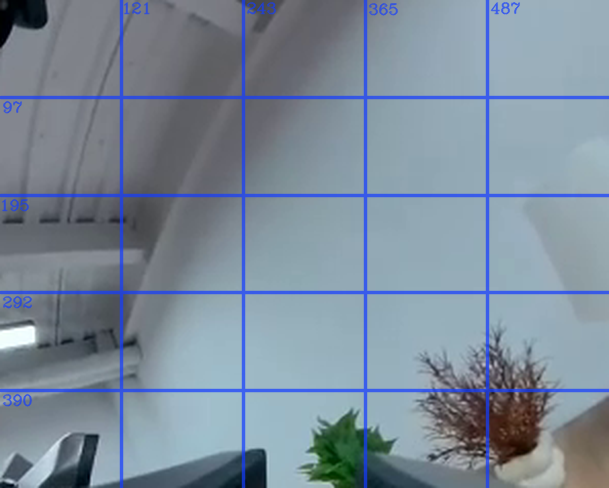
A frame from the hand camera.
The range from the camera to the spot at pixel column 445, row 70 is 42 in.
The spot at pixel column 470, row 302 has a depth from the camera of 39 in.
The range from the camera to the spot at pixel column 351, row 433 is 23 in.
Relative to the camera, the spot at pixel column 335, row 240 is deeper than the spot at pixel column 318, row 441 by 31 in.
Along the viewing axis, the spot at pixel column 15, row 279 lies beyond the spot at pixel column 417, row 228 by 29 in.
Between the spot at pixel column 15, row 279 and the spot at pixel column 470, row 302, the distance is 117 in.
